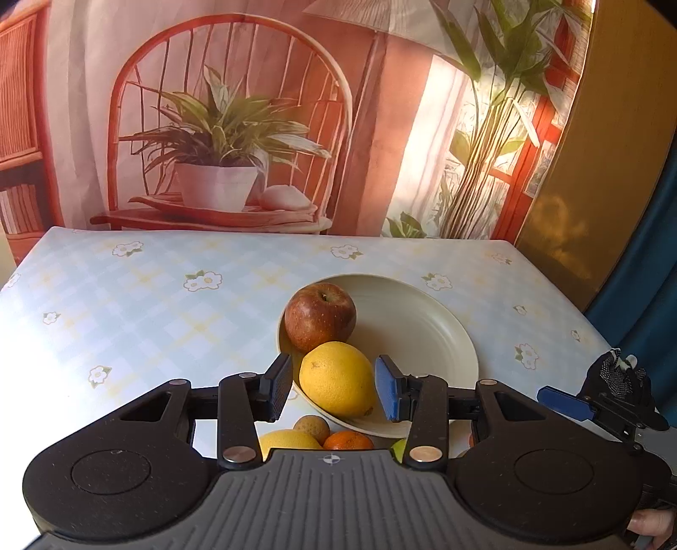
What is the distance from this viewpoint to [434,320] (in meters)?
0.328

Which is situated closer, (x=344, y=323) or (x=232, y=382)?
(x=232, y=382)

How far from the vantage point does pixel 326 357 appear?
0.218m

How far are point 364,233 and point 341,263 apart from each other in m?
0.219

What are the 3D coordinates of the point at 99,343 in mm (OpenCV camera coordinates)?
(-217, 52, 234)

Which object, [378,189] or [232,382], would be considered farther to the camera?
[378,189]

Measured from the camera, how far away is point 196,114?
38.2cm

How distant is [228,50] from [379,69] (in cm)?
22.3

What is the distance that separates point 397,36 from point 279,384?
495mm

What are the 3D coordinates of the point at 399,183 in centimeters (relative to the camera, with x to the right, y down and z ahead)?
(12.0, -18.8, 54.8)

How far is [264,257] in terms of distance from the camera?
38.4 centimetres

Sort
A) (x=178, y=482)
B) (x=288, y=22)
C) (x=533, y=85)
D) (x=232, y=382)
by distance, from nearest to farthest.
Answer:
(x=178, y=482) → (x=232, y=382) → (x=288, y=22) → (x=533, y=85)

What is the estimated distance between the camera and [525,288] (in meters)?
0.444

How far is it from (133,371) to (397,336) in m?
0.251

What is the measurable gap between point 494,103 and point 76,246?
2.368ft

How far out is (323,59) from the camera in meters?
0.368

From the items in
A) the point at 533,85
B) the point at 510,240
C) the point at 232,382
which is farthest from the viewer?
the point at 510,240

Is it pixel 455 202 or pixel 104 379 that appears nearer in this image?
pixel 104 379

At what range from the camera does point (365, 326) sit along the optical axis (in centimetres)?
31.6

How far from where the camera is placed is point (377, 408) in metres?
0.240

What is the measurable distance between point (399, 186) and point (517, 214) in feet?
1.066

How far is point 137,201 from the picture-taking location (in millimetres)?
450

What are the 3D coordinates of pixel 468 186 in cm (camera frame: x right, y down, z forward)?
(27.1, -20.1, 57.4)
